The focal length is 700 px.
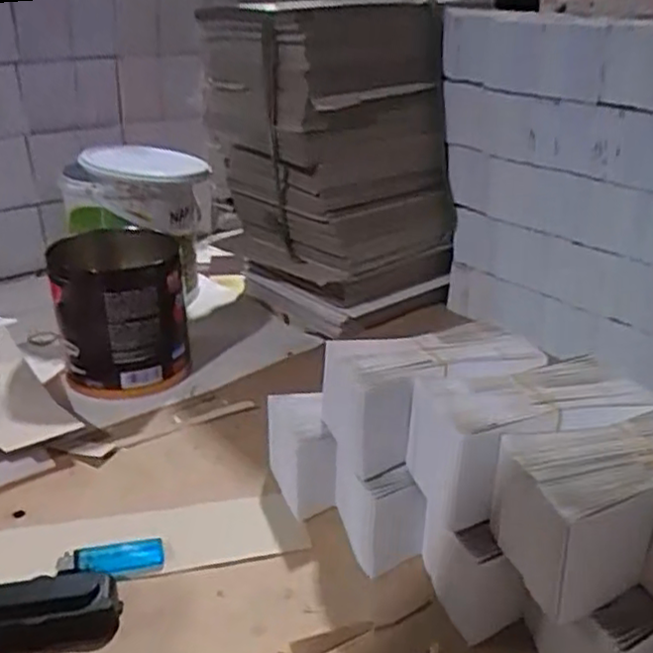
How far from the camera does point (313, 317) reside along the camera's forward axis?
0.969 m

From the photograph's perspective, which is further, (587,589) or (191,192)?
(191,192)

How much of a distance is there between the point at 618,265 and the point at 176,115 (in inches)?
30.28

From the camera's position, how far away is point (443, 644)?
0.494m

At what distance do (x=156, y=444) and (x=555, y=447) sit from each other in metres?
0.407

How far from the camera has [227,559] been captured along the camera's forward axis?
22.12 inches

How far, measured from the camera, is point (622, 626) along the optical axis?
41.8 centimetres

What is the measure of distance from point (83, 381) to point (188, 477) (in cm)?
20.4

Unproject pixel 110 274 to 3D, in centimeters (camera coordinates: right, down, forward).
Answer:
(-23.0, -5.5, 73.9)

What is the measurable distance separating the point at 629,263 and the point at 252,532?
51.1 centimetres

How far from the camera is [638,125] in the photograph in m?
0.753

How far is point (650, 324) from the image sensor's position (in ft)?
2.587

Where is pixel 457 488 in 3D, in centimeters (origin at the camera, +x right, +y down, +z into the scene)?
(9.2, 11.4, 49.2)

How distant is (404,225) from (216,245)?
339mm

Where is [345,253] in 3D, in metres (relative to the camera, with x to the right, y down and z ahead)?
(0.024, -0.092, 0.879)

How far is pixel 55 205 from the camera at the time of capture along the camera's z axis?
1.091 meters

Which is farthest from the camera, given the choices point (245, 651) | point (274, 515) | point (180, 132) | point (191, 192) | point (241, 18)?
point (180, 132)

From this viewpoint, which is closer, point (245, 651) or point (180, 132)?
point (245, 651)

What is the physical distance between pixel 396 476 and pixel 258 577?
13.6cm

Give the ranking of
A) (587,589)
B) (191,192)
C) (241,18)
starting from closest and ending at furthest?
(587,589)
(241,18)
(191,192)

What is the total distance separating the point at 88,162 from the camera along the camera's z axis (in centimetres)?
96.3

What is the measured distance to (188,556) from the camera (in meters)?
0.563

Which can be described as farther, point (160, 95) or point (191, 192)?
point (160, 95)
